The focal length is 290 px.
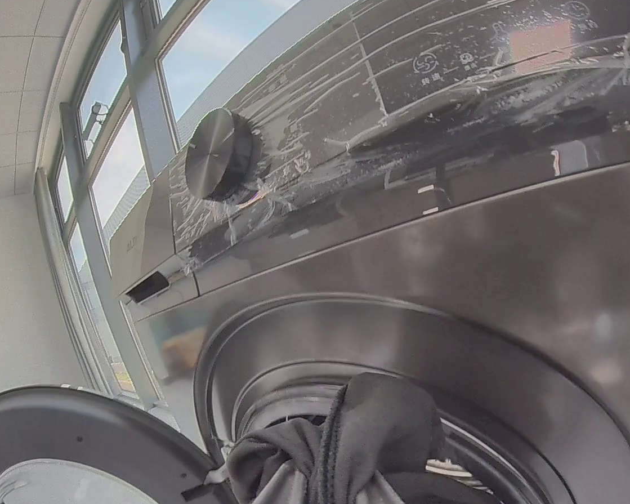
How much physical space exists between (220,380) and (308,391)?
12.1 cm

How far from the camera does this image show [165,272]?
0.256m

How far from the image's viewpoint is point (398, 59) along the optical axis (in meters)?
0.120

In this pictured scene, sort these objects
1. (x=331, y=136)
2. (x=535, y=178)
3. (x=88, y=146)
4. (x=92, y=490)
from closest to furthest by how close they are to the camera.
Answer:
(x=535, y=178), (x=331, y=136), (x=92, y=490), (x=88, y=146)

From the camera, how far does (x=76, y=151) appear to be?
2.264 meters

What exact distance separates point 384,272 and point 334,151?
6.3 cm

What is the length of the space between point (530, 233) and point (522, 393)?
8.3 centimetres

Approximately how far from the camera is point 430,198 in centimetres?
12.4

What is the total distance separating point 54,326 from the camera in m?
2.777

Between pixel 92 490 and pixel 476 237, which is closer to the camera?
pixel 476 237

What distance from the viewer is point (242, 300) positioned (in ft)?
0.683

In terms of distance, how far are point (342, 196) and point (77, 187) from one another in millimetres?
3133

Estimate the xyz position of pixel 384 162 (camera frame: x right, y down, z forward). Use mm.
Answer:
(31, -41, 130)

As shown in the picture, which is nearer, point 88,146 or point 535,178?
point 535,178

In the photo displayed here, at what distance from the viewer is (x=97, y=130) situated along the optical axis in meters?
1.903

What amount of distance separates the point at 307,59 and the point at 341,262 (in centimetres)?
11.4

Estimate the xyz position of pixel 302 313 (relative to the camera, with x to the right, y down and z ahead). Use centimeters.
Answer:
(-0.9, 4.0, 18.9)

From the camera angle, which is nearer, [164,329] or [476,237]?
[476,237]

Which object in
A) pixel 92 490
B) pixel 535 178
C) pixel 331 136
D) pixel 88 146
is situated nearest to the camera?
pixel 535 178

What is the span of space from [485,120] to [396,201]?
5.1cm

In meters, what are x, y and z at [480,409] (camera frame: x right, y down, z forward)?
(0.093, 0.084, 0.133)

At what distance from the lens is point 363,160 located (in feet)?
0.438

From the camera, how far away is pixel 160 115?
1.352 metres
